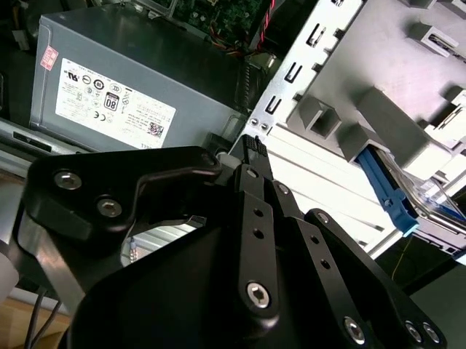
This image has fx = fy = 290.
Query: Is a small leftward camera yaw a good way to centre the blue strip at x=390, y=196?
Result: no
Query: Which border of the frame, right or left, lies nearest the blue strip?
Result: right
